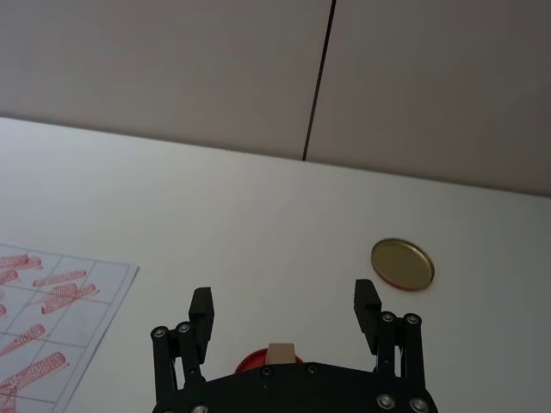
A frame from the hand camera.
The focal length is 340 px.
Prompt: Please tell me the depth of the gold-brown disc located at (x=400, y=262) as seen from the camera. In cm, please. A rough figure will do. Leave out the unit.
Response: 33

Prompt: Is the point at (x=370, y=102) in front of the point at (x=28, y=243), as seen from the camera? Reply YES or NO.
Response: NO.

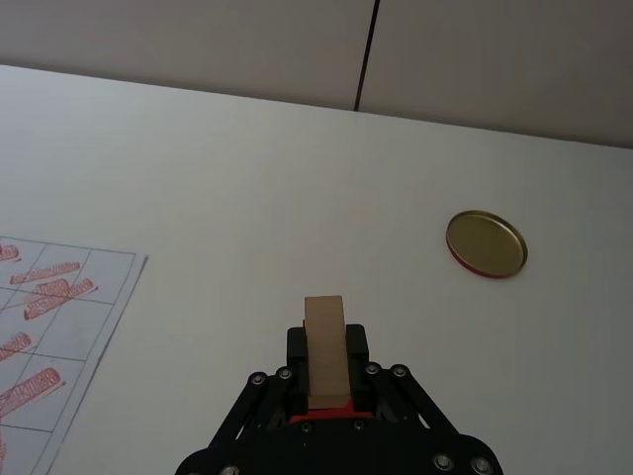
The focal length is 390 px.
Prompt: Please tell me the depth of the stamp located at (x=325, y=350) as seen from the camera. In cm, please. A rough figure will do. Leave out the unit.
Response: 16

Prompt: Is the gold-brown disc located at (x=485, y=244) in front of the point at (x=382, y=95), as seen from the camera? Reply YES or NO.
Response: YES.

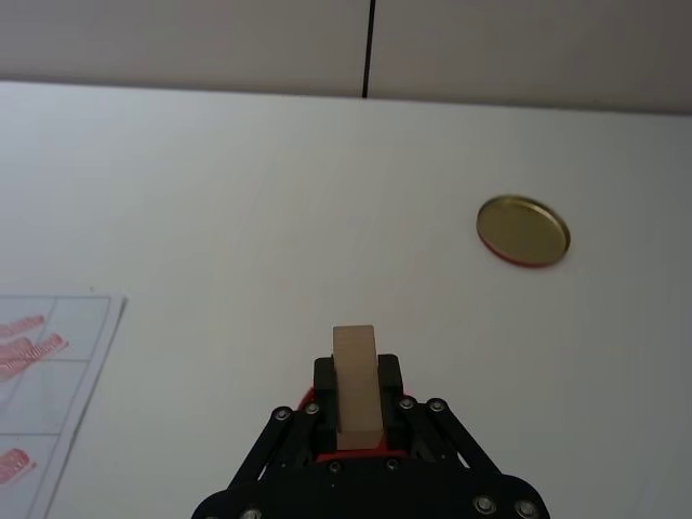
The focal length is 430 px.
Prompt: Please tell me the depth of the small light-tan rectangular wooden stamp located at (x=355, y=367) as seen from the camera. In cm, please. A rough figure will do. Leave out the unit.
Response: 16

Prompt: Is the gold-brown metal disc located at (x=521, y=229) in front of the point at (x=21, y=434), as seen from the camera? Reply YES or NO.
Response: NO.

